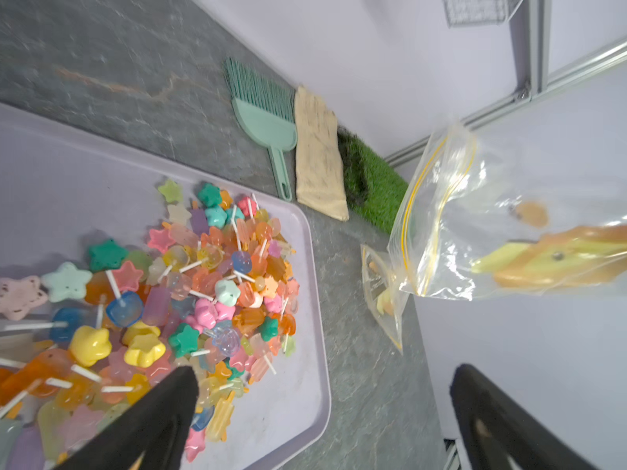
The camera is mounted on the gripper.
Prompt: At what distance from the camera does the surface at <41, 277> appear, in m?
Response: 0.165

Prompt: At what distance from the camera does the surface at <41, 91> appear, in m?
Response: 0.199

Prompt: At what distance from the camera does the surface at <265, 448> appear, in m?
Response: 0.258

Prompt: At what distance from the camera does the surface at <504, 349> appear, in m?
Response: 0.592

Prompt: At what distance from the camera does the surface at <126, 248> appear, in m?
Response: 0.211

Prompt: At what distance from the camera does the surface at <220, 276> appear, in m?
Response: 0.244

